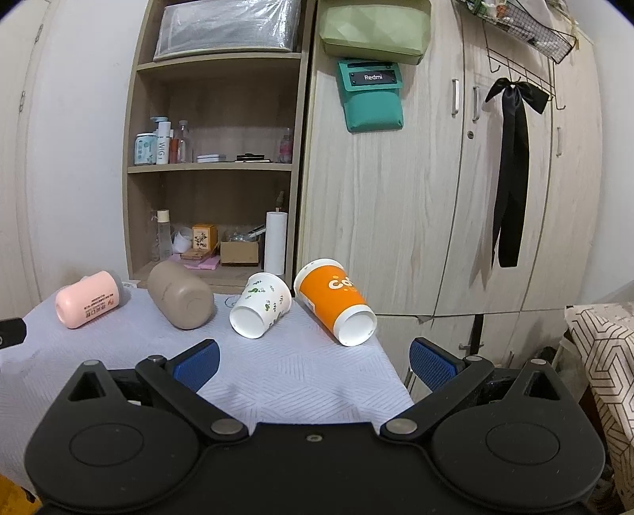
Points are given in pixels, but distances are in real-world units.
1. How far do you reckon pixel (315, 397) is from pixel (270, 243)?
around 57.7 centimeters
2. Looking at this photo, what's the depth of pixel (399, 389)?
around 30.5 centimeters
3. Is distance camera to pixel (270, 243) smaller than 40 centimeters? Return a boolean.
false
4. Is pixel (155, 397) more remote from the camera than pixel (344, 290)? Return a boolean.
false
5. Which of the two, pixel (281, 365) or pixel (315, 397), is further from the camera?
pixel (281, 365)
